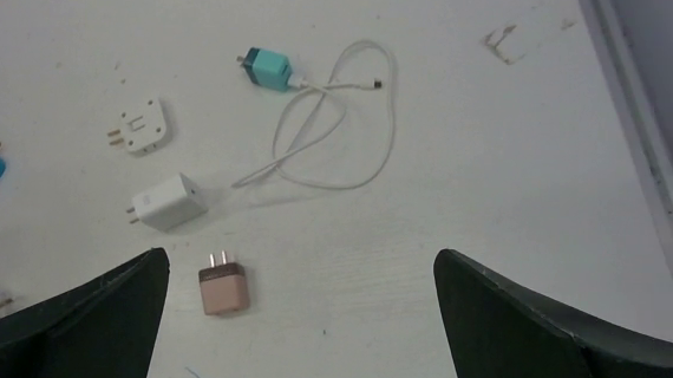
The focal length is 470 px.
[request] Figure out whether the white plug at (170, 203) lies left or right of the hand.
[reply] Left.
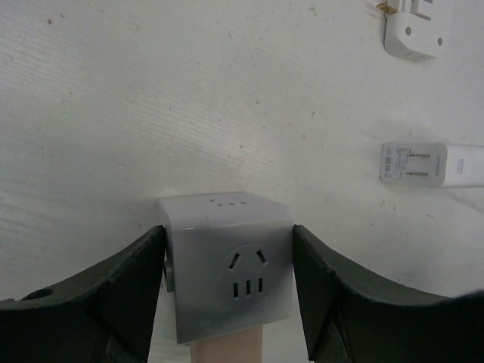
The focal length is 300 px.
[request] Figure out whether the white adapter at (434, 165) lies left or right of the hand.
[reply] Right.
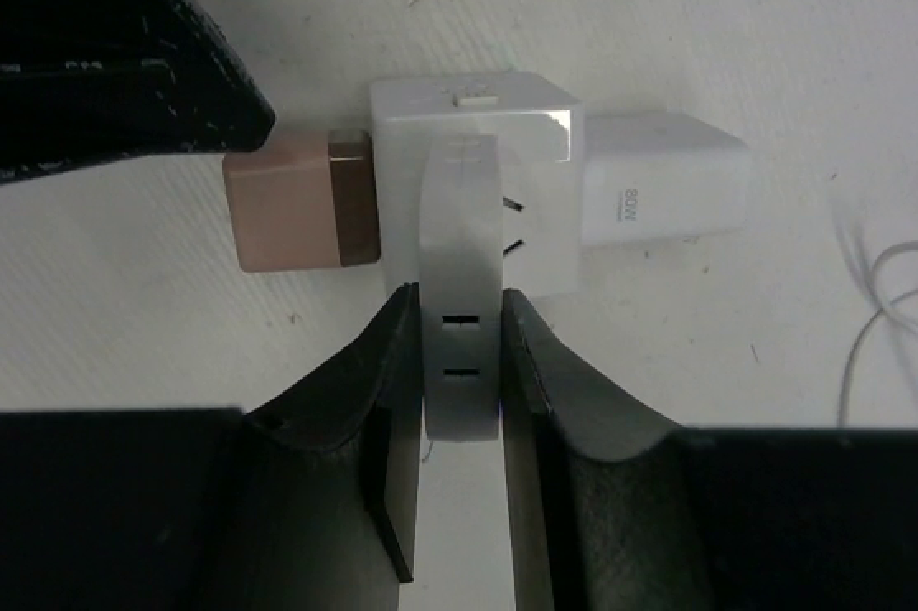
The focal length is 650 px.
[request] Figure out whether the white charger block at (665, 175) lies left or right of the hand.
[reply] Right.
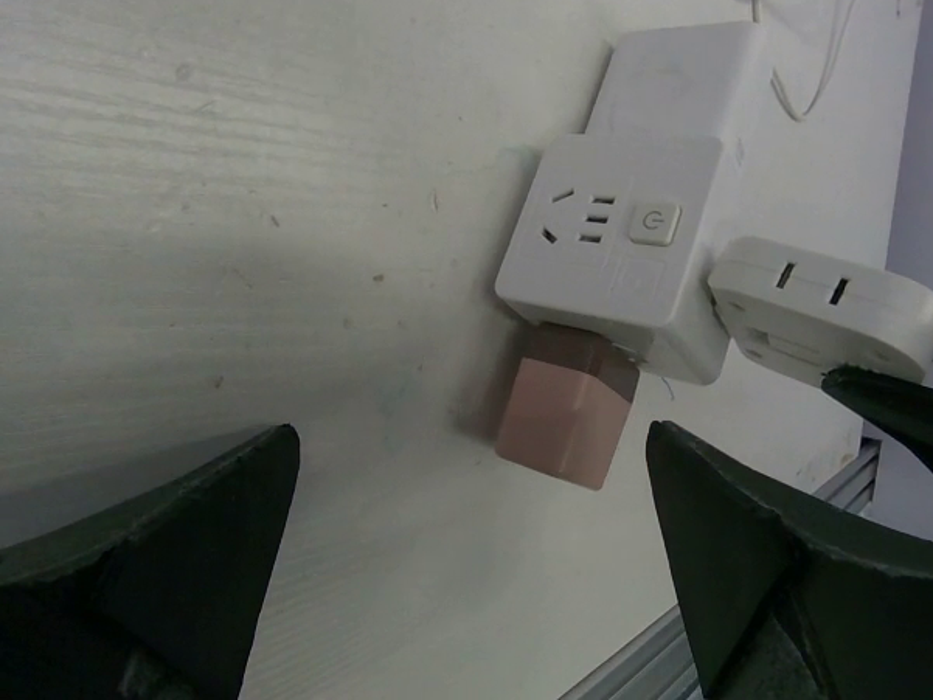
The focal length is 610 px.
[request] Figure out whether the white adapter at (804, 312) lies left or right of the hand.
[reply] Right.
